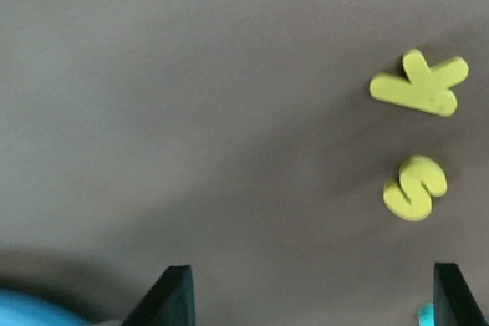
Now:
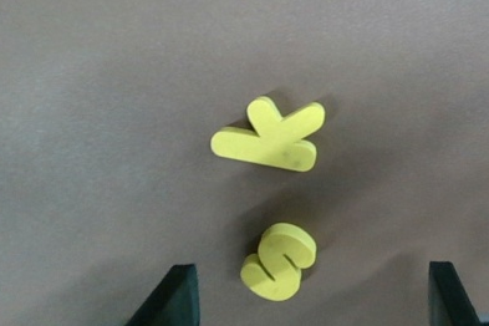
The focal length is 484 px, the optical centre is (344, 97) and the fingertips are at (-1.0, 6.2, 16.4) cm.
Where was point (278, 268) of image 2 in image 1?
[415, 194]
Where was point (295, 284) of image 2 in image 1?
[428, 208]
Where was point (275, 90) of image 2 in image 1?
[426, 43]
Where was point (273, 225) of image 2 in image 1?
[413, 157]
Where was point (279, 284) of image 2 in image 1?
[414, 207]
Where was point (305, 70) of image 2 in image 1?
[453, 27]
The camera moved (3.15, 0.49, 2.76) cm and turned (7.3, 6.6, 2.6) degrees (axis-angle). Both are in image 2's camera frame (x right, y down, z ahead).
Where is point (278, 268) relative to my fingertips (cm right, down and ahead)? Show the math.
Same point in image 1: (415, 194)
Lens distortion: small
Without the rotation = (415, 194) rotated by (-7.3, -6.6, -2.6) degrees = (366, 257)
Shift in x = 366 - 278 = 88 px
Pixels from centre = 366 - 344 = 22 px
Depth = (focal length * move right - pixels from centre * move ahead) / shift = (484 * 3.15 - 22 * 2.76) / 88 = (1524.6 - 60.72) / 88 = 1463.88 / 88 = 16.6 cm
Right of the camera = (x - centre x) * depth / focal length = (278 - 344) * 16.6 / 484 = -2.3 cm
Down from the camera = (y - centre y) * depth / focal length = (268 - 97) * 16.6 / 484 = 5.9 cm
From the fingertips = (right, down, depth) - fingertips = (-2.3, 5.9, 16.6) - (-1.0, 6.2, 16.4) = (-1.3, -0.3, 0.2) cm
If I closed now, would that point be between the fingertips? yes
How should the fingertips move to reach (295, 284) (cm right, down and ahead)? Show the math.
Same point in image 1: (428, 208)
Lens distortion: small
Without the rotation = (428, 208) rotated by (-7.3, -6.6, -2.6) degrees = (380, 270)
Shift in x = 380 - 295 = 85 px
Pixels from centre = 380 - 344 = 36 px
Depth = (focal length * move right - pixels from centre * move ahead) / shift = (484 * 3.15 - 36 * 2.76) / 85 = (1524.6 - 99.36) / 85 = 1425.24 / 85 = 16.8 cm
Right of the camera = (x - centre x) * depth / focal length = (295 - 344) * 16.8 / 484 = -1.7 cm
Down from the camera = (y - centre y) * depth / focal length = (284 - 97) * 16.8 / 484 = 6.5 cm
From the fingertips = (right, down, depth) - fingertips = (-1.7, 6.5, 16.8) - (-1.0, 6.2, 16.4) = (-0.7, 0.3, 0.4) cm
If I closed now, would that point be between the fingertips? yes
